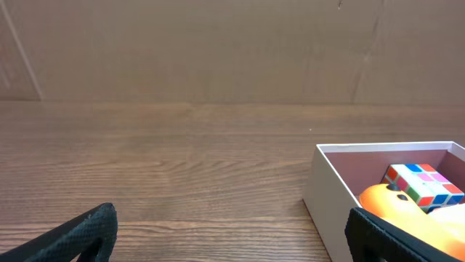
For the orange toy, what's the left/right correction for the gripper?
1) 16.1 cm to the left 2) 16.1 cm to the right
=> 2) 16.1 cm to the right
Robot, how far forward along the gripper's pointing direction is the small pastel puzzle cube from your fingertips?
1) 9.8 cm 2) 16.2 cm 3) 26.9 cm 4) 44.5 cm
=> 2) 16.2 cm
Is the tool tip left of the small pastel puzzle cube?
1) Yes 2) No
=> 1) Yes
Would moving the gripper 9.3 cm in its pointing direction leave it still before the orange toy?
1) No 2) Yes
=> 2) Yes
